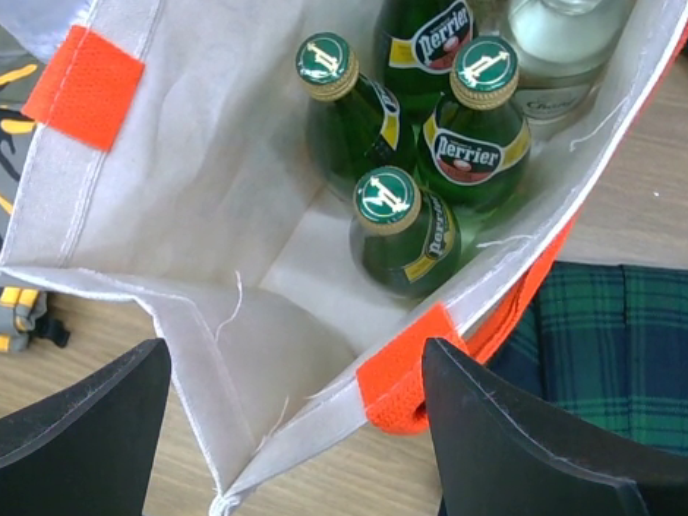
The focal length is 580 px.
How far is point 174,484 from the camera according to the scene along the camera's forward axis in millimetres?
436

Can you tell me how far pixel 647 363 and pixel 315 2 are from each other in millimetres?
293

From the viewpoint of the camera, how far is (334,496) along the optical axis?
414mm

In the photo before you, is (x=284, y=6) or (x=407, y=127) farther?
(x=407, y=127)

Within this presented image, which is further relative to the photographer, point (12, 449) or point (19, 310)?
point (19, 310)

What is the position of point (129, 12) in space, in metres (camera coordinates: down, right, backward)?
(-0.094, -0.082, -0.217)

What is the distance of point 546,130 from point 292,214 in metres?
0.187

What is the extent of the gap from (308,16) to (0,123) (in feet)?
0.969

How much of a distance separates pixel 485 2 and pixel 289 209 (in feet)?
0.611

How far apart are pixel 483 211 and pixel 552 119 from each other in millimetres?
79

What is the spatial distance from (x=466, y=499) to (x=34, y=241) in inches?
7.17

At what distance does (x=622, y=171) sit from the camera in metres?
0.410

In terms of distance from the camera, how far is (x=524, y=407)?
0.096 m

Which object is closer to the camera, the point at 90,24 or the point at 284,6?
the point at 90,24

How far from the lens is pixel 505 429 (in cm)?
8.7

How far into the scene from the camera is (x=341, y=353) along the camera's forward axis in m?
0.392

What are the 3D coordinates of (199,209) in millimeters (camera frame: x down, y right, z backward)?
(-26, -78, -308)

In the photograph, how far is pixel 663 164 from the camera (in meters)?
0.406

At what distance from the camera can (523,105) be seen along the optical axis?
37.4 centimetres

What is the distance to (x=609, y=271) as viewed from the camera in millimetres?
379

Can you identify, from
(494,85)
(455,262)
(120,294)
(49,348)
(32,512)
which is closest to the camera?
(32,512)

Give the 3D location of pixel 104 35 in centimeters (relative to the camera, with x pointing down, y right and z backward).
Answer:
(-8.3, -9.0, -21.2)

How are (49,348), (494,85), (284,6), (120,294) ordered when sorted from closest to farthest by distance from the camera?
(120,294)
(494,85)
(284,6)
(49,348)
